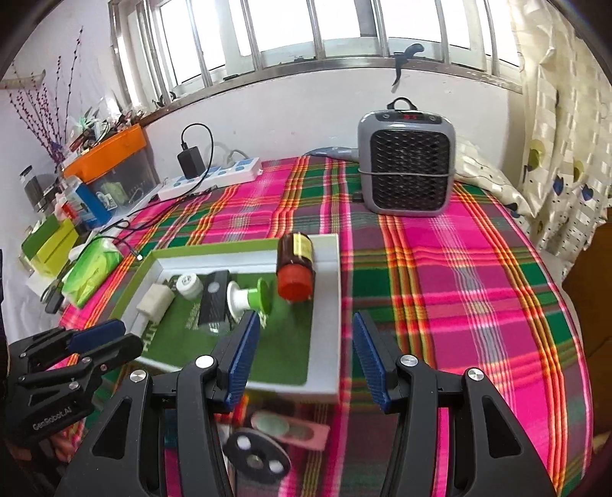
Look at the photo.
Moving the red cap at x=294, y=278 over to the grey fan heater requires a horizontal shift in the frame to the right.
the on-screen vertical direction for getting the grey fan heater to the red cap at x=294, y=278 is down
